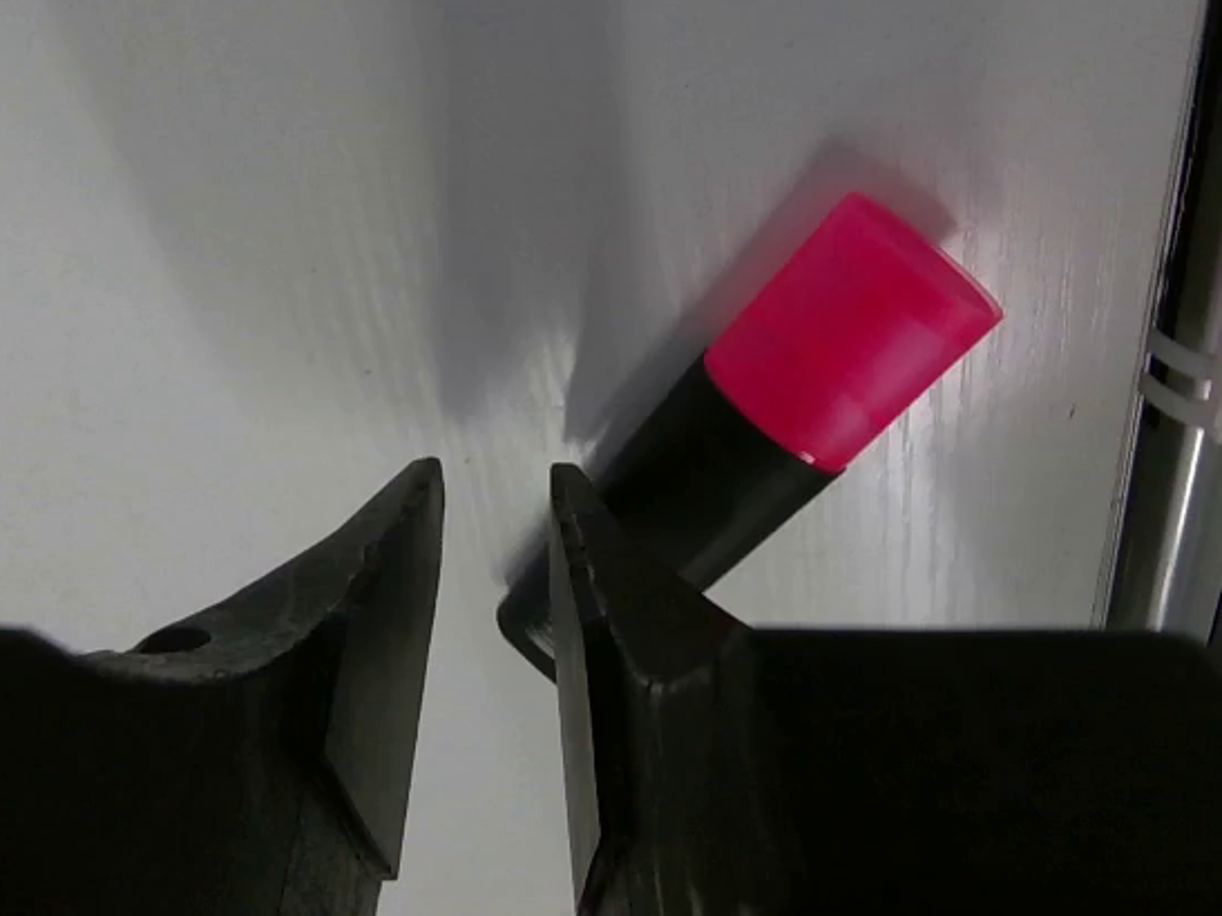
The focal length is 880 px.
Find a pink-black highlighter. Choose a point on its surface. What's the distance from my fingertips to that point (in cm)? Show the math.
Where the fingertips would meet: at (493, 484), depth ~ 14.9 cm
Pink-black highlighter: at (867, 313), depth ~ 11.4 cm
Forward = object depth - fingertip depth = 11.4 - 14.9 = -3.5 cm
Right of the fingertips ~ 5.0 cm
Down from the fingertips ~ -2.6 cm
Total distance = sqrt(forward**2 + right**2 + down**2) = sqrt((-3.5)**2 + 5.0**2 + (-2.6)**2) = 6.6 cm
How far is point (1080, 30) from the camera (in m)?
0.108
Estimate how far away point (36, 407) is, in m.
0.172
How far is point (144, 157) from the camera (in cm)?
13.9
